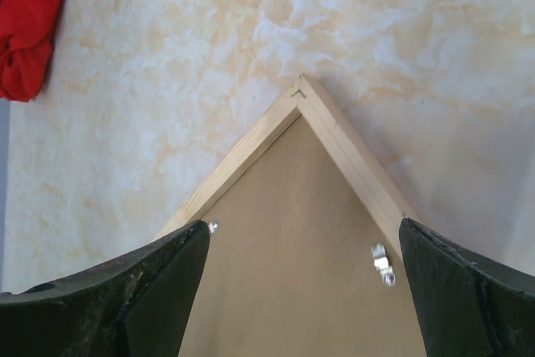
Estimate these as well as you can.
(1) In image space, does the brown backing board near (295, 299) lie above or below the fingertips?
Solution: Below
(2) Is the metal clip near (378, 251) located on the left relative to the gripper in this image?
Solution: No
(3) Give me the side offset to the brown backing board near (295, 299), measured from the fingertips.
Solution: 0.8 centimetres to the left
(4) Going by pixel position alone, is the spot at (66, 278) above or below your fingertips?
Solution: Below
